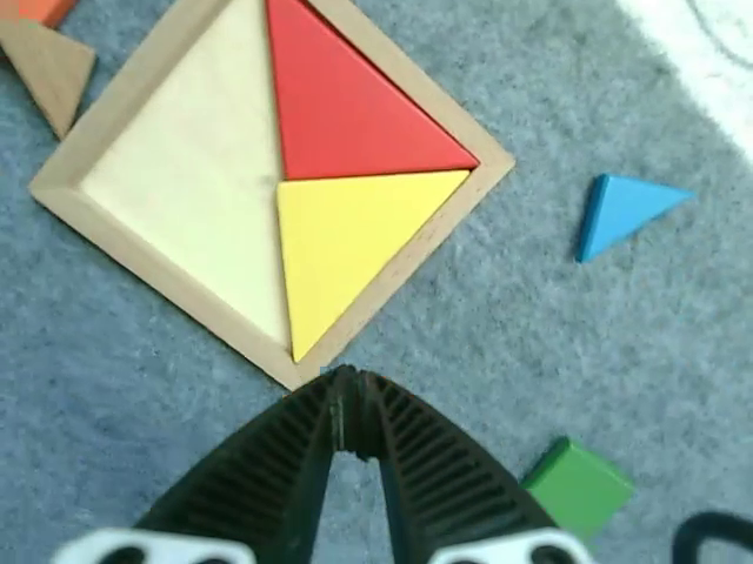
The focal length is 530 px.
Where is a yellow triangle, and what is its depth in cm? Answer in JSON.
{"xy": [344, 226], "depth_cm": 18.5}
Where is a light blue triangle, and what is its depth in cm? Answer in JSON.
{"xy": [624, 205], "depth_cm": 19.1}
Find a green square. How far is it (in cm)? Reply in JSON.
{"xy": [579, 488], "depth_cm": 21.1}
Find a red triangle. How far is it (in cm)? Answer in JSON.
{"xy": [348, 123], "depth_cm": 17.9}
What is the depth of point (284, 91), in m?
0.175
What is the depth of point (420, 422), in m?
0.105
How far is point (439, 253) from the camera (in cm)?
19.9
